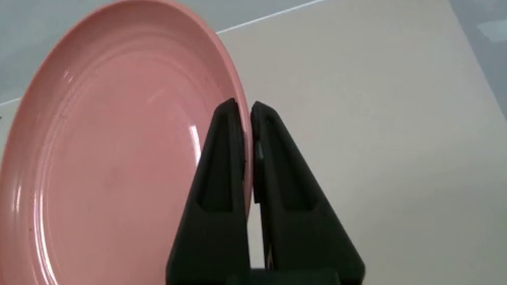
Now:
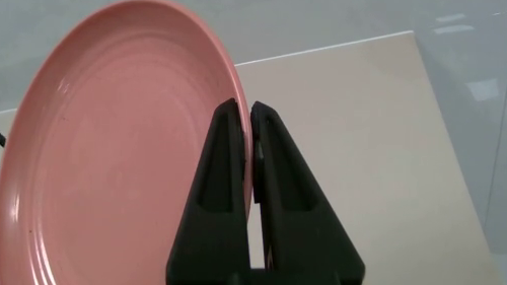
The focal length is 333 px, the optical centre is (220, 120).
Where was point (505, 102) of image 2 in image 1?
out of view
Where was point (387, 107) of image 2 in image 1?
[408, 54]
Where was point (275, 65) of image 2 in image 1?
[278, 23]
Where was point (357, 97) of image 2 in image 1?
[372, 47]
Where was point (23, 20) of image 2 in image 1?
[7, 5]
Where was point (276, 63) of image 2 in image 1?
[279, 20]
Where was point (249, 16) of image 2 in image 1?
out of view
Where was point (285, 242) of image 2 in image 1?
on the gripper
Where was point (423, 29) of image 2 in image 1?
out of view
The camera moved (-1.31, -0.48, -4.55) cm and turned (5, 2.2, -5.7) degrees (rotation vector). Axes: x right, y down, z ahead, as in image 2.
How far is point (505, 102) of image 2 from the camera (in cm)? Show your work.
Match in image 1: out of view, so can't triangulate
Depth by eye ≈ 66.5 cm
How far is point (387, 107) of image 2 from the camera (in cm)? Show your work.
Match in image 1: (408, 54)
Lens distortion: small
With the camera's turn undone = (408, 54) rotated by (-5, -2.2, 5.7) degrees = (394, 102)
Disparity in x = 394 − 387 = 7 px, too small to triangulate
Depth by eye ≈ 49.7 cm
